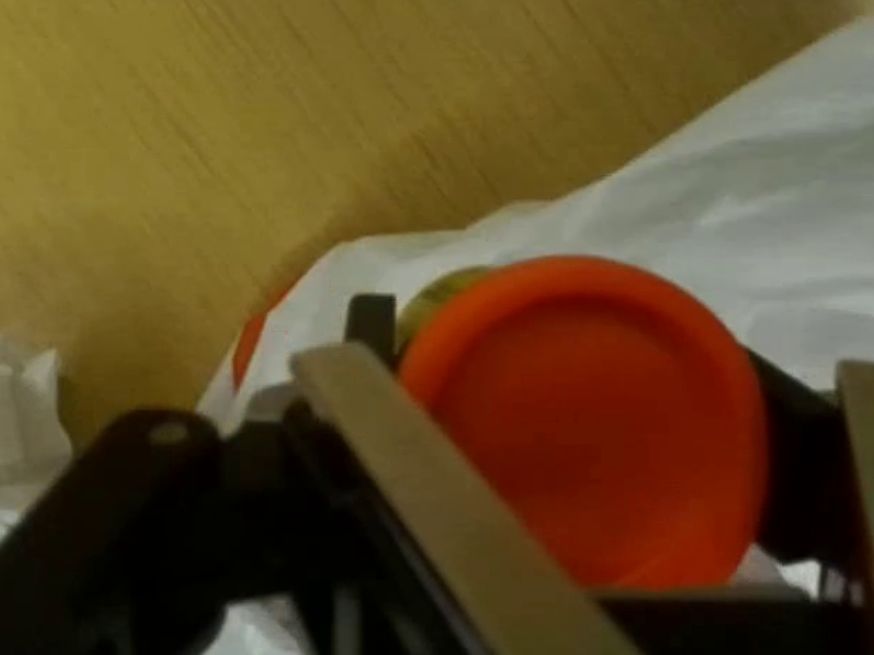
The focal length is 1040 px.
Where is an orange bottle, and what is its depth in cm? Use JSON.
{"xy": [592, 419], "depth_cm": 12.8}
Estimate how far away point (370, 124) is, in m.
0.30
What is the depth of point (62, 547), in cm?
9.3
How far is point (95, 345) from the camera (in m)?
0.33
